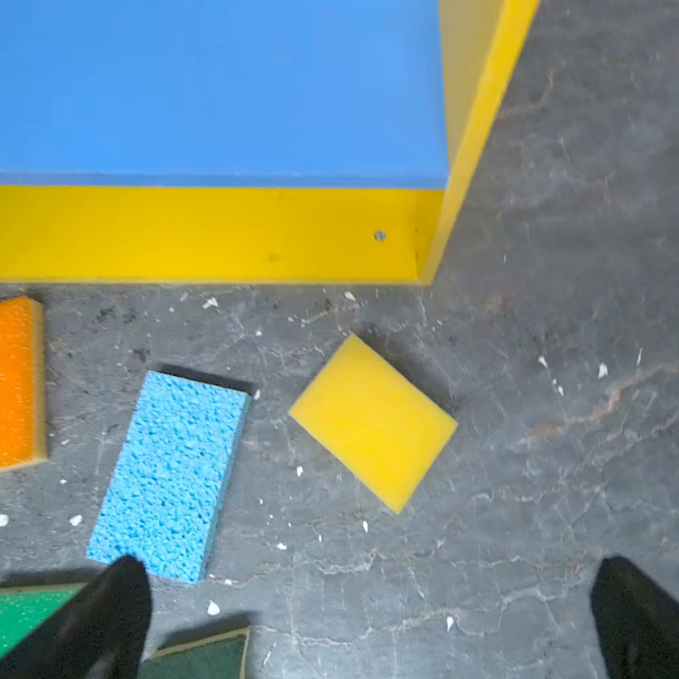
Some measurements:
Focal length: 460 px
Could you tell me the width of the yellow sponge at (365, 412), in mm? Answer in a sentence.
I'd say 68 millimeters.

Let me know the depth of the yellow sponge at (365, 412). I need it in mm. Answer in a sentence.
I'd estimate 320 millimeters.

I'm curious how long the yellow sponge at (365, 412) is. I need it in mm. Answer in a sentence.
I make the yellow sponge at (365, 412) about 96 millimeters.

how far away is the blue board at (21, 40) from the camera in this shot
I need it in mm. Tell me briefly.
266 millimeters from the camera.

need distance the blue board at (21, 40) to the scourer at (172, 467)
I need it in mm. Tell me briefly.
About 261 millimeters apart.

